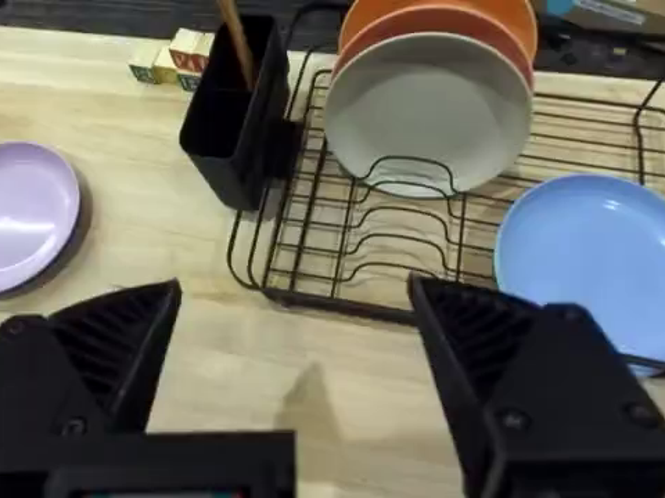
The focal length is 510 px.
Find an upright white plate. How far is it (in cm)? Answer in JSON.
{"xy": [427, 112], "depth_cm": 45.3}
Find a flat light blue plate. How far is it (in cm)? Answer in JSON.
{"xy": [593, 270], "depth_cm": 44.5}
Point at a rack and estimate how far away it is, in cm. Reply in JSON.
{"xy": [309, 237], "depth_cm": 50.6}
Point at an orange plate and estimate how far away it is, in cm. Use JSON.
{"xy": [434, 21], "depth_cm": 39.1}
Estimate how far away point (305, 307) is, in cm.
47.9
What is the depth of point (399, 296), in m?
0.475
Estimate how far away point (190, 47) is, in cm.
54.0
